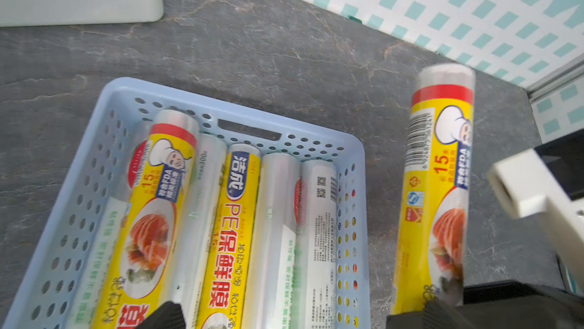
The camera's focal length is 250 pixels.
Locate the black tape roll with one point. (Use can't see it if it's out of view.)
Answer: can't see it
Locate a yellow roll and estimate the distance from the camera (inches). (Use can't see it if it's out of view.)
Answer: 438,191, 6.2 inches
How far does the basket near 54,237 sit from the gripper fingertips, in inches? Just the number. (Use can't see it if it's out of view.)
Answer: 7.4
